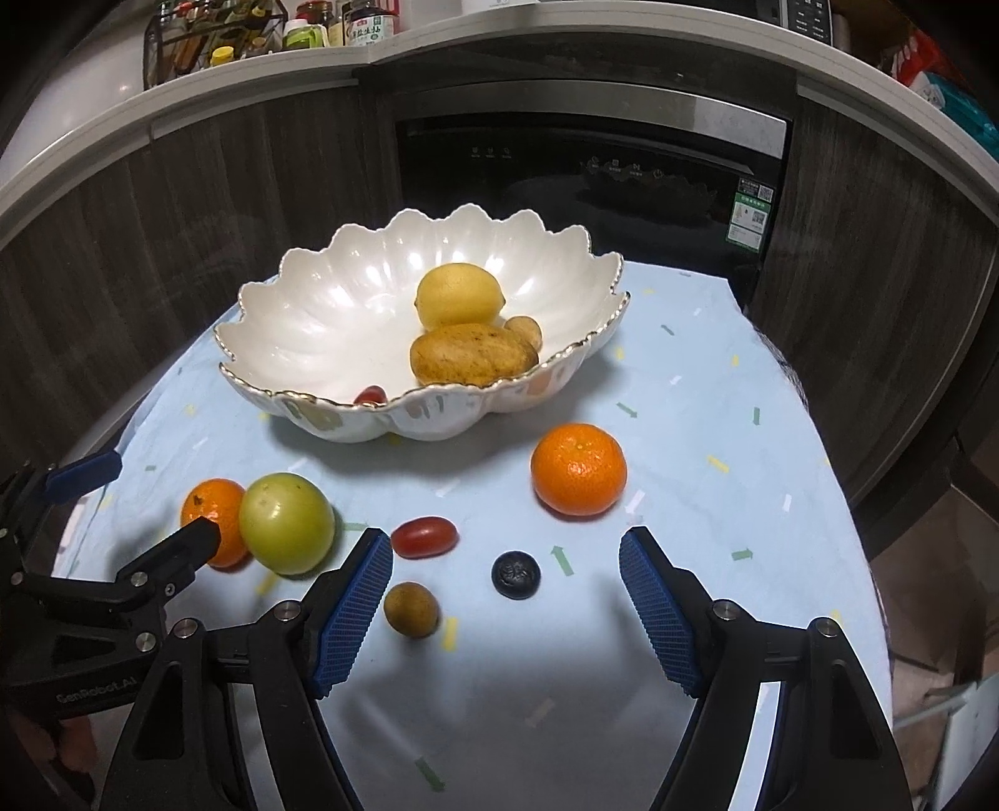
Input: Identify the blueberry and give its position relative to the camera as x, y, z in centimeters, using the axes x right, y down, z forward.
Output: (0.4, 6.0, 15.2)
